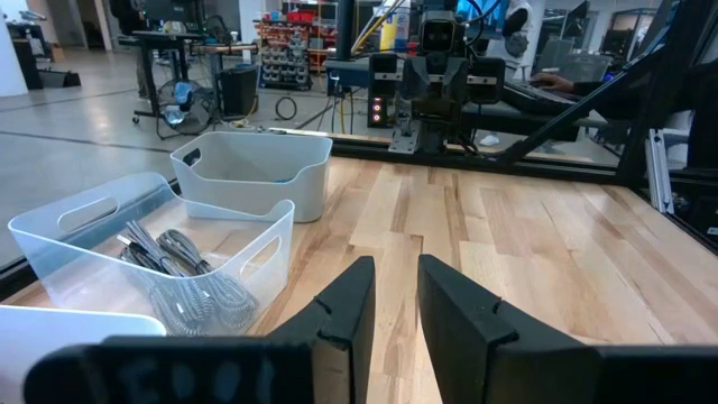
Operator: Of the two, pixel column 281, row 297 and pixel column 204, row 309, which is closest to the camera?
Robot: Pixel column 204, row 309 is closest.
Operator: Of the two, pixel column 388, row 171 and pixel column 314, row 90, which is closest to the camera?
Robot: Pixel column 388, row 171 is closest.
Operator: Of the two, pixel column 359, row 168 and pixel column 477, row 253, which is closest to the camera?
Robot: Pixel column 477, row 253 is closest.
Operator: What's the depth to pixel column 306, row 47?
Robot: It's roughly 501.0 centimetres from the lens.
